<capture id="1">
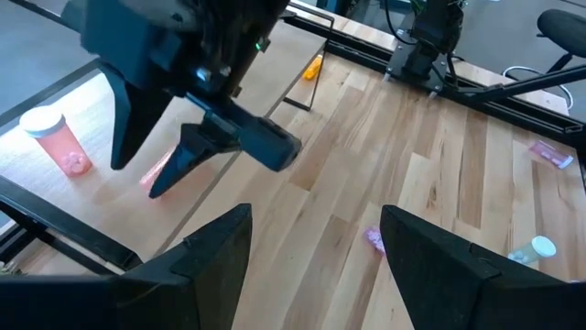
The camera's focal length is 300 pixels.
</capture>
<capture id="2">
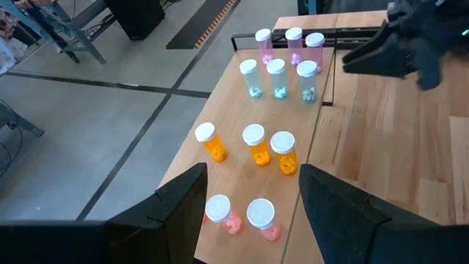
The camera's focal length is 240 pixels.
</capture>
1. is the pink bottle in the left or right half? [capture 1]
Left.
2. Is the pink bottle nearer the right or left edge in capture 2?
Right.
